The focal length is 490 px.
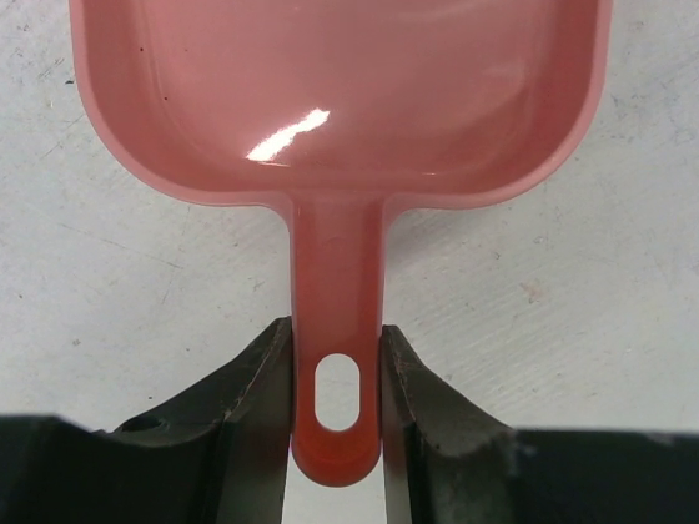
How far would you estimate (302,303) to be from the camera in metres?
0.14

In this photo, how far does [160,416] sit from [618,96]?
0.571ft

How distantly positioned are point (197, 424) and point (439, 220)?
0.440 ft

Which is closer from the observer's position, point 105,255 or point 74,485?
point 74,485

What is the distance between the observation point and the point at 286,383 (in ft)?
0.39

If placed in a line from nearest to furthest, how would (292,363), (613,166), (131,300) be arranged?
(292,363) → (613,166) → (131,300)

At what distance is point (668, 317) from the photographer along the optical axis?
0.670 ft

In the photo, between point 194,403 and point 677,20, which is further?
point 677,20

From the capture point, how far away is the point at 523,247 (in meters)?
0.19

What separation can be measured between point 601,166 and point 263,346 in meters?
0.14

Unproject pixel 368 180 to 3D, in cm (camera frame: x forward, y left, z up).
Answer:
(15.0, -0.6, 2.5)

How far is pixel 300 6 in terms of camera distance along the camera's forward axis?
0.15m

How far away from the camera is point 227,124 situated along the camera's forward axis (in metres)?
0.16

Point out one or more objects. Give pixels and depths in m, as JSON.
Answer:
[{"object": "pink dustpan", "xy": [333, 85], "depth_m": 0.158}]

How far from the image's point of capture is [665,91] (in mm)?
168

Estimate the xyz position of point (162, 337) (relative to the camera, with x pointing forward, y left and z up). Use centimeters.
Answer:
(21.0, 8.0, -3.3)

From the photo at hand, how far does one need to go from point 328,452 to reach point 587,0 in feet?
0.47

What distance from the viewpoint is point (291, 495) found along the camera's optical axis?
0.821ft
